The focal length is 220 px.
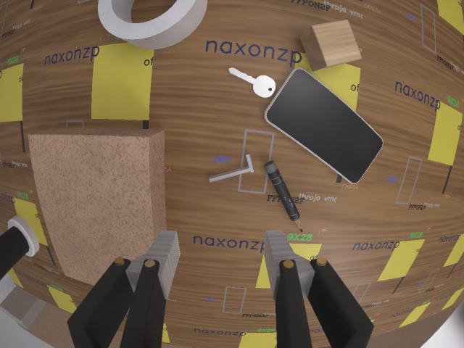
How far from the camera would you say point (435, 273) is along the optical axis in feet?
1.086

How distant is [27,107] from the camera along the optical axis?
225 millimetres

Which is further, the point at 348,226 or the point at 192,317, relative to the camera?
the point at 192,317

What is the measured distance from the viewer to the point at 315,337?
38.0cm

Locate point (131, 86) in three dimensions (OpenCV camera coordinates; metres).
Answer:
(-0.117, -0.101, 0.223)

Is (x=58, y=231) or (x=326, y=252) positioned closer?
(x=58, y=231)

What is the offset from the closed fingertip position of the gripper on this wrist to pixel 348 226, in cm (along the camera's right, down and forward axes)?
(17.2, 3.7, 16.2)

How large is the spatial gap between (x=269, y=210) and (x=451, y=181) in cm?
34.8

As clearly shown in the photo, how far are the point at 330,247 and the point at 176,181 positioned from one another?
9.35 inches

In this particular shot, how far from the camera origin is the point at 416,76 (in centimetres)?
20.6

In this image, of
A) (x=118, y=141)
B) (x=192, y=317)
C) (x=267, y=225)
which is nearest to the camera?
(x=118, y=141)

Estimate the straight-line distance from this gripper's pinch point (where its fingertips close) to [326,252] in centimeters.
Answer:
24.2

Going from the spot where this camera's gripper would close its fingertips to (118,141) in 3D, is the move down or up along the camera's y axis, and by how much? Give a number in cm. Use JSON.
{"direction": "up", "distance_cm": 7.0}

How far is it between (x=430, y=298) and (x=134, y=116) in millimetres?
810

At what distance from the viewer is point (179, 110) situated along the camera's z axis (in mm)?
232

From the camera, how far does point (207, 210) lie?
271 mm

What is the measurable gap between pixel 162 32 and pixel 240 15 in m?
0.090

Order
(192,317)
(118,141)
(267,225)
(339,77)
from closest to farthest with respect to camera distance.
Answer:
(118,141), (339,77), (267,225), (192,317)

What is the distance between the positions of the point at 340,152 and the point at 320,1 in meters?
0.185

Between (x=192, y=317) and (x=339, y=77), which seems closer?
(x=339, y=77)

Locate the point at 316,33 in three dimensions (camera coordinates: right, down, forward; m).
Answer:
(0.078, -0.130, 0.165)

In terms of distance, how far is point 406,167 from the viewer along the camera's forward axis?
0.249 meters

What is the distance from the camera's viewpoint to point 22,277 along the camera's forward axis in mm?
361

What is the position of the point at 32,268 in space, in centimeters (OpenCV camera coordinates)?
(-47.9, 22.8, 33.9)

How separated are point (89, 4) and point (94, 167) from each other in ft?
0.720

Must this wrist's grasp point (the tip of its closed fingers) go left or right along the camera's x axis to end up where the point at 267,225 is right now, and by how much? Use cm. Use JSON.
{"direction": "right", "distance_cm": 5.2}

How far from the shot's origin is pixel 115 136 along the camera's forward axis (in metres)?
0.191
